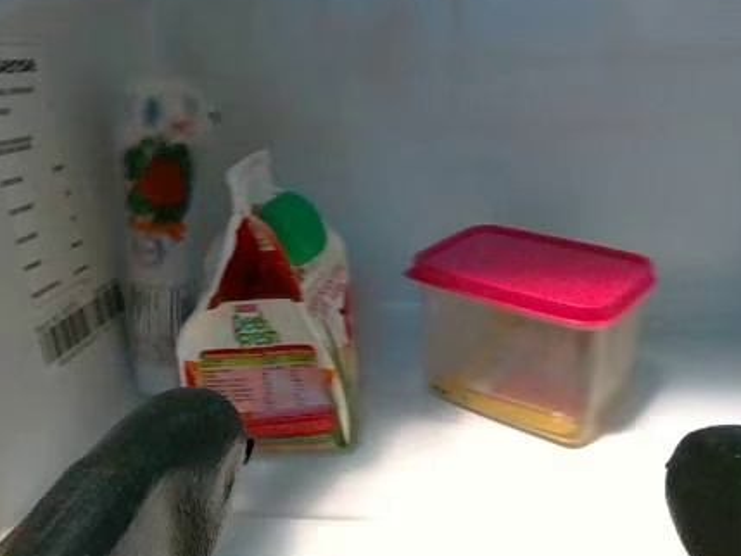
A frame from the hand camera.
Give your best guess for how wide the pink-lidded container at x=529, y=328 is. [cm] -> About 9.1 cm.
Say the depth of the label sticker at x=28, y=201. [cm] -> Approximately 26.0 cm.
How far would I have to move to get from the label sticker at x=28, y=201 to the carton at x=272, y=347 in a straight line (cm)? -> Looks like 10.5 cm.
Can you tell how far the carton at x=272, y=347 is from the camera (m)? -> That's 0.278 m.
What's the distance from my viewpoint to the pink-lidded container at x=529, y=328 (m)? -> Somewhere near 0.276 m.
